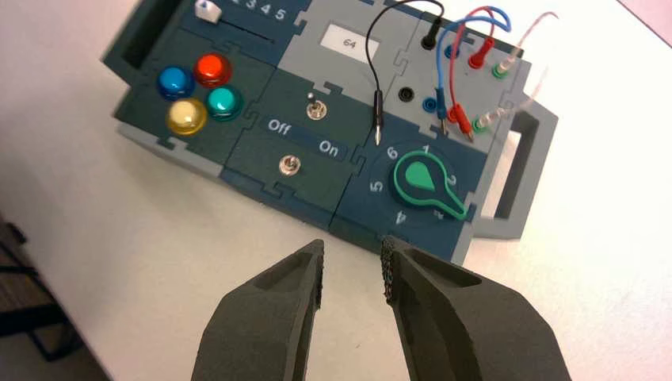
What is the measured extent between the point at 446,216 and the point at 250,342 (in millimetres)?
232

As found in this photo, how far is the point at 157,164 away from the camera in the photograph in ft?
1.174

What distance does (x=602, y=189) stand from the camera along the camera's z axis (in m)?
0.355

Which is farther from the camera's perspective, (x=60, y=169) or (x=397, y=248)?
(x=60, y=169)

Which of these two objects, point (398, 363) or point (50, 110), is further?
point (50, 110)

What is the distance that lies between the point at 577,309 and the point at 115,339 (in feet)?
1.466

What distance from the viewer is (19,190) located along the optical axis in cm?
35.1

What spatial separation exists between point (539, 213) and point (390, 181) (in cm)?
19.1

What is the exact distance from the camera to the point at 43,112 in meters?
0.369

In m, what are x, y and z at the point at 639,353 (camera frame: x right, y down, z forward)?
(0.290, 0.156, 0.318)

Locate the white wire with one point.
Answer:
[488,119]

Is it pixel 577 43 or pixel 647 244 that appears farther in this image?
pixel 577 43

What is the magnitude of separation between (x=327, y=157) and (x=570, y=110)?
0.292 m

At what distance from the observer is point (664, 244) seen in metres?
0.341

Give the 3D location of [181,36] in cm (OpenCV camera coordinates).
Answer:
(-14.0, -14.0, 30.7)

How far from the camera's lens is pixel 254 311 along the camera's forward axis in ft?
0.252

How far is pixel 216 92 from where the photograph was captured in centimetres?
28.5

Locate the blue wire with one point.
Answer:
[438,55]

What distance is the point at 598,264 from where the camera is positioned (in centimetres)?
33.5
